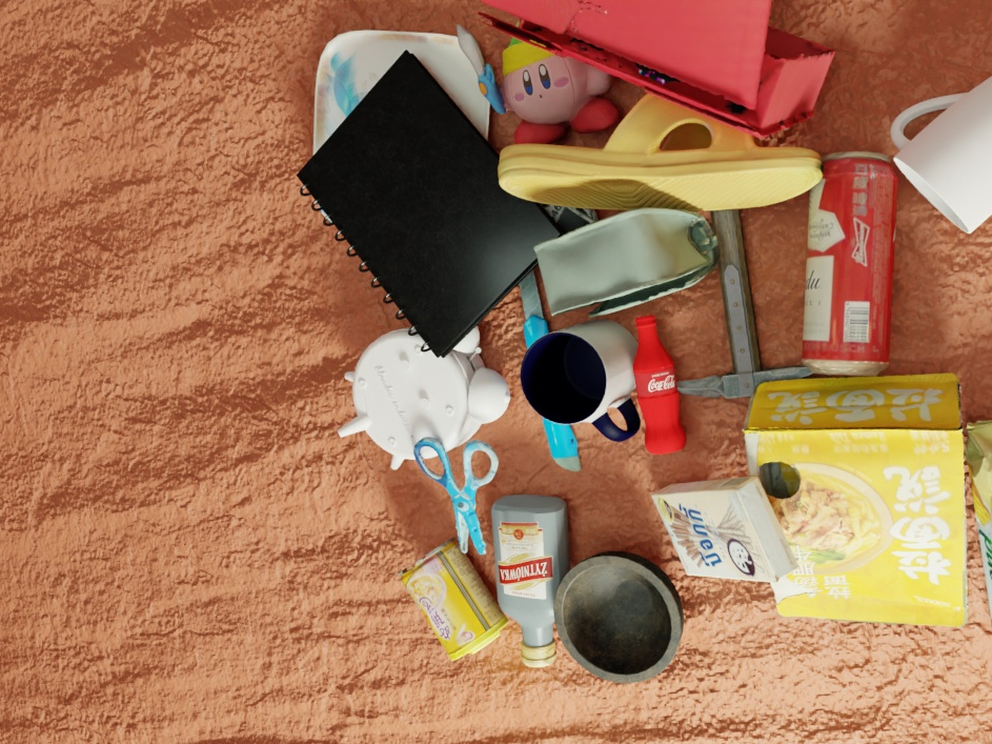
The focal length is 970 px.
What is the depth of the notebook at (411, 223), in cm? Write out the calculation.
Edges: (347, 114), (504, 297)
Real size across the view ≈ 21.8 cm
Apparent size = √((504 - 347)² + (297 - 114)²) = 241 px
Distance from the camera = focal length × real size / apparent size = 970 × 21.8 / 241 = 87.7 cm
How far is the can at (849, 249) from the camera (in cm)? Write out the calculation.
Edges: (855, 151), (845, 375)
Real size across the view ≈ 17.5 cm
Apparent size = √((855 - 845)² + (375 - 151)²) = 224 px
Distance from the camera = focal length × real size / apparent size = 970 × 17.5 / 224 = 75.8 cm
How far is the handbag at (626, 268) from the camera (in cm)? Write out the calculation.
Edges: (543, 288), (713, 231)
Real size across the view ≈ 14.8 cm
Apparent size = √((713 - 543)² + (288 - 231)²) = 179 px
Distance from the camera = focal length × real size / apparent size = 970 × 14.8 / 179 = 80.2 cm
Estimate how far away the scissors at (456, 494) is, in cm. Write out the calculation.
Edges: (481, 440), (481, 555)
Real size across the view ≈ 10.9 cm
Apparent size = 555 - 440 = 115 px
Distance from the camera = focal length × real size / apparent size = 970 × 10.9 / 115 = 91.9 cm
